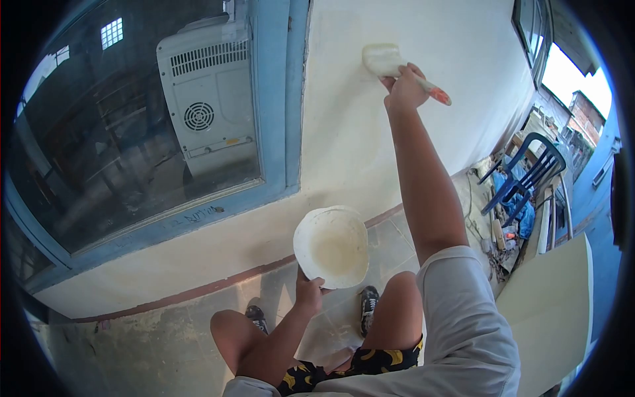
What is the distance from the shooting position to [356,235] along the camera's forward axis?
1.839 ft

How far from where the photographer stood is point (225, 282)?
2.539 ft

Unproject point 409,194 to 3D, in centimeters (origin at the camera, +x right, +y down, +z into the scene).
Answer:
(13.4, -0.7, 27.7)

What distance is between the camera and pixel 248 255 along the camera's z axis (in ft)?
2.30

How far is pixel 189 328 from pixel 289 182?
827mm

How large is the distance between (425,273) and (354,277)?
11.20 inches

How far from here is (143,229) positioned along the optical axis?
0.35m

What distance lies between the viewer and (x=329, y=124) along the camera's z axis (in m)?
0.44

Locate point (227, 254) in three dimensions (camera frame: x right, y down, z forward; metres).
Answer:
(-0.304, 0.185, 0.621)

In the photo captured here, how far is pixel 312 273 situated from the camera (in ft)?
1.52

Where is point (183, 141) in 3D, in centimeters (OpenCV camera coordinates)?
(-43.2, -18.6, 53.1)

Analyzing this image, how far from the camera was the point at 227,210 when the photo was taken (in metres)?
0.47

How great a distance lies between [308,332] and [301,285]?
50.5 cm

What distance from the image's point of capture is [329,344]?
713 mm

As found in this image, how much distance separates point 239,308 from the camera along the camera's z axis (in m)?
0.76
